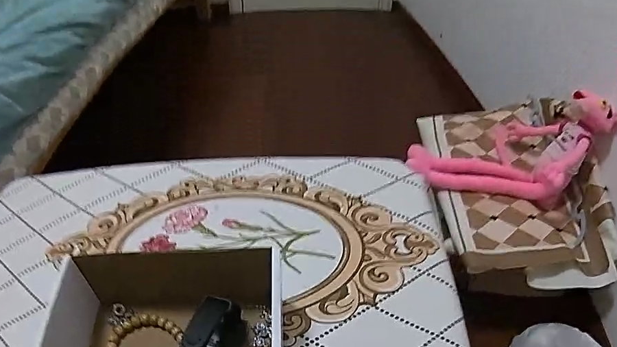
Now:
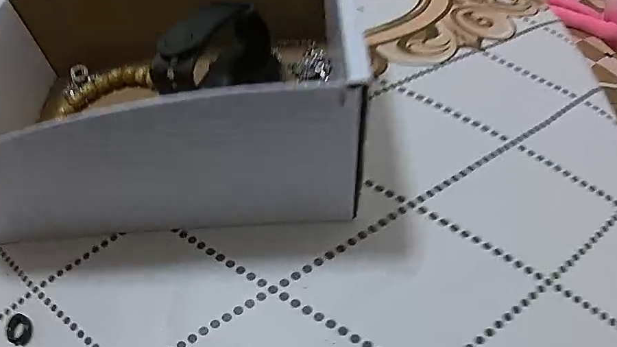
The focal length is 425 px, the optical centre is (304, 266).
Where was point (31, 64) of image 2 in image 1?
[86, 300]
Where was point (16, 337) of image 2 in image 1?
out of view
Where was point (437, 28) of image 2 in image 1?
[348, 288]
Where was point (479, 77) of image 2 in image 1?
[369, 329]
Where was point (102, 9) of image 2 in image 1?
[135, 276]
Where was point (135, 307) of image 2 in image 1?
out of view
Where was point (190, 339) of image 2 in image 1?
out of view
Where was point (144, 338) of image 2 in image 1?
out of view
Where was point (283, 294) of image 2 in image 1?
out of view
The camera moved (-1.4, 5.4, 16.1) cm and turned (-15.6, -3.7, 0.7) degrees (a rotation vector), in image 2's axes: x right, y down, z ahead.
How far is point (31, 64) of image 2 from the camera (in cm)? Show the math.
Same point in image 1: (86, 300)
Lens distortion: too large to triangulate
Depth ~ 18.5 cm
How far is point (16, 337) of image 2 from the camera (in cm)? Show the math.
Same point in image 1: out of view, so can't triangulate
Depth ~ 15.3 cm
